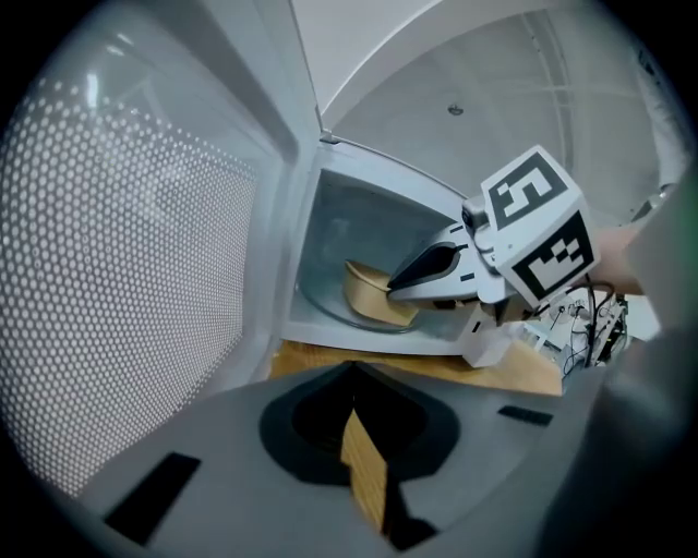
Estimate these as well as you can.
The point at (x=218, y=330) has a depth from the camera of 77 mm.
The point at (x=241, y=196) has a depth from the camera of 67 mm.
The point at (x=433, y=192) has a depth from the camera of 157 mm.
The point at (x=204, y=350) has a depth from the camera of 66 mm.
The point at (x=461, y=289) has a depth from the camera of 119 mm.
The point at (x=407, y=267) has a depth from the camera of 180 mm.
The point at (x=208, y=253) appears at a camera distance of 58 mm.
